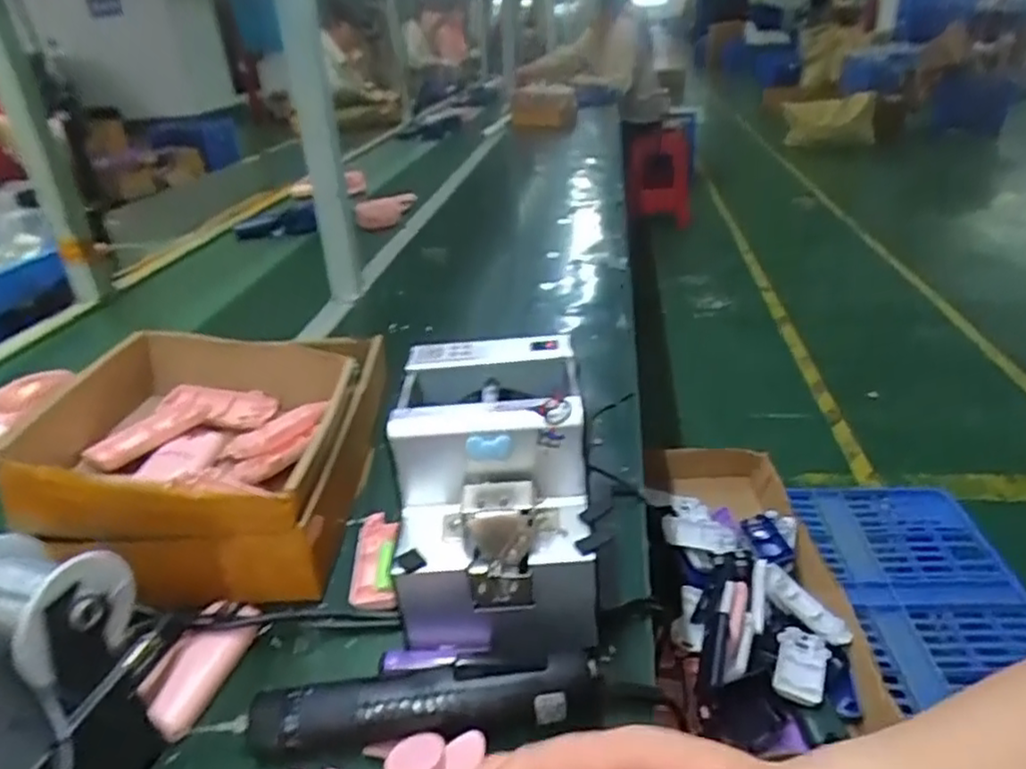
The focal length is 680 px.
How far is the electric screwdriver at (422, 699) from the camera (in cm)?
39.7
